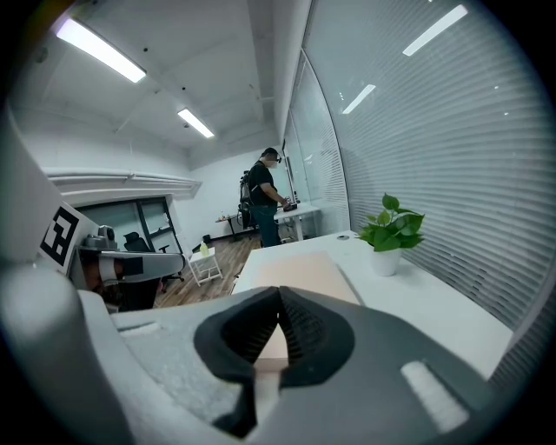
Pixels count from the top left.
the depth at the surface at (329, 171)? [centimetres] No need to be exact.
111cm
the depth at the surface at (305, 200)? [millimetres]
2397mm
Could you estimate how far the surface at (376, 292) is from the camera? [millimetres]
267mm
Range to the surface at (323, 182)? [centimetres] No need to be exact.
133cm
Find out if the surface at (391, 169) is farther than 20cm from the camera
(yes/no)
yes
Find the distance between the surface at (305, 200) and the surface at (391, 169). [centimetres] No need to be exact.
194cm
